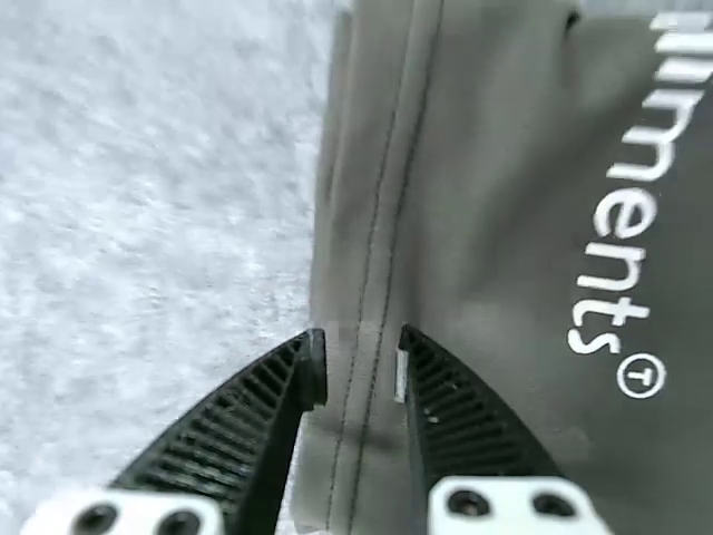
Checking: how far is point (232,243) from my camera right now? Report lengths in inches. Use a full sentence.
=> The estimated depth of point (232,243) from the camera is 5.6 inches.
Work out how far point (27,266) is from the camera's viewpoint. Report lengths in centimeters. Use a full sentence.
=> Seen from the camera, point (27,266) lies at a depth of 14.8 centimeters.
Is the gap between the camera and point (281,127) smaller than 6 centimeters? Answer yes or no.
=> no
